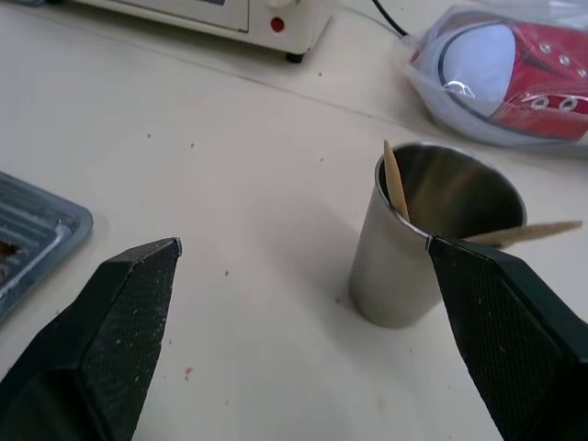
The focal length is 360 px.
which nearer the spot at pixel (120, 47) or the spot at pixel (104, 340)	spot at pixel (104, 340)
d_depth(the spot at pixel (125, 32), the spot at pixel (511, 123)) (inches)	4.2
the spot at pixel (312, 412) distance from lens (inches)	6.7
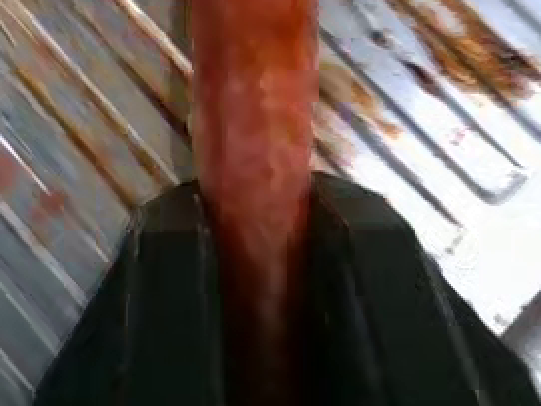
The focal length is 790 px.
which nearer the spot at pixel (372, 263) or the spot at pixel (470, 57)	spot at pixel (372, 263)
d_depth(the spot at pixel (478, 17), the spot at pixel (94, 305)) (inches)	1.9
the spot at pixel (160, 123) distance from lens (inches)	4.5
